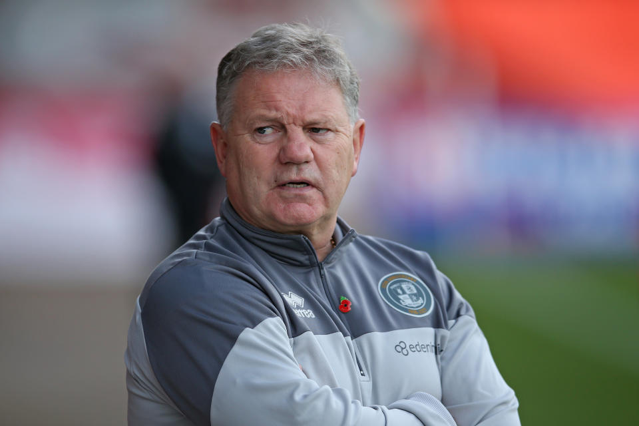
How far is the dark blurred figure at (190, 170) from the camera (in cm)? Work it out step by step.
Edge pixels: (174, 96), (192, 235)
Physical size ≈ 31.6 cm
Size in pixels = √((192 - 174)² + (235 - 96)²) = 140 px
Focal length ≈ 6560 px
Depth = focal length · physical size / size in pixels = 6560 · 31.6 / 140 = 1480.7 cm
